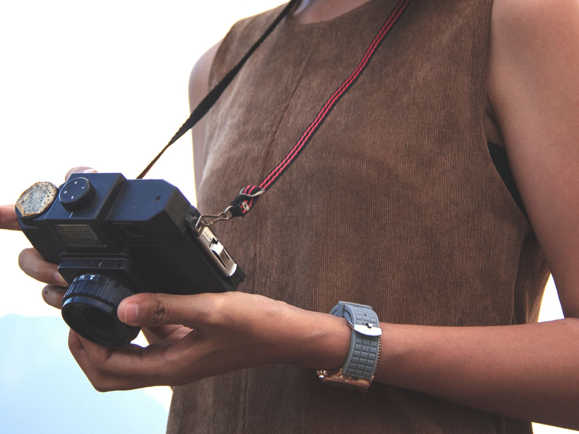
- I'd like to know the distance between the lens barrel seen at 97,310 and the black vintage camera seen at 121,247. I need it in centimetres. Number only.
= 3.8
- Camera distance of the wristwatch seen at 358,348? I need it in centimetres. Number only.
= 44.7
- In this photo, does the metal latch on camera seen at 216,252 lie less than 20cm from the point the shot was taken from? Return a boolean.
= False
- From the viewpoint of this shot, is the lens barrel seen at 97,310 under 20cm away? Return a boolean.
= False
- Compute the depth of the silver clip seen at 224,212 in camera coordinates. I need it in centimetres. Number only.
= 46.2
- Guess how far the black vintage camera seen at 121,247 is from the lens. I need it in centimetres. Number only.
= 44.4
